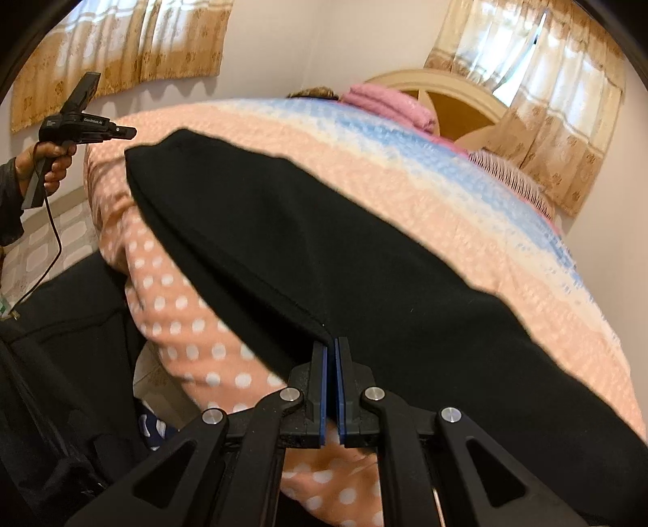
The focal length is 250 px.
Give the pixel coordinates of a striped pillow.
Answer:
(510, 178)

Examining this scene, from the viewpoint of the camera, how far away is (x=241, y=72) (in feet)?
4.509

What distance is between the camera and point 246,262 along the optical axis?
0.157 meters

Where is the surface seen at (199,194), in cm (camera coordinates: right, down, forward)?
(-11.8, -8.0, 20.5)

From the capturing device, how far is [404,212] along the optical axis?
1.024 feet

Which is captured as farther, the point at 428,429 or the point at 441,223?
the point at 441,223

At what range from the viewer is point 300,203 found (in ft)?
0.677

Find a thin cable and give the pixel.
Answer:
[53,227]

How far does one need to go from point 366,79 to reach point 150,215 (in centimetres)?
219.2

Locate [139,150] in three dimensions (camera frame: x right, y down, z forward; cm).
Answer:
(-28.2, -19.7, 26.3)

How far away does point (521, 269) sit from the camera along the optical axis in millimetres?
325

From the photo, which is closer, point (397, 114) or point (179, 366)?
point (179, 366)

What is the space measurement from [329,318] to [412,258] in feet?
0.301

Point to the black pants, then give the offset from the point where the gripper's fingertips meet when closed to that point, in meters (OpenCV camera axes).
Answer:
(324,243), offset (-0.002, -0.063, 0.054)

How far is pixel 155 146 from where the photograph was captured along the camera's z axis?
27.5cm

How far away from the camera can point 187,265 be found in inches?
6.31

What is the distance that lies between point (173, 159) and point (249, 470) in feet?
1.097

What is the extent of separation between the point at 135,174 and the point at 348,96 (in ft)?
5.354

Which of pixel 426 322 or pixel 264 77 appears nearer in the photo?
pixel 426 322

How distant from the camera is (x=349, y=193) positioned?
31.5 centimetres
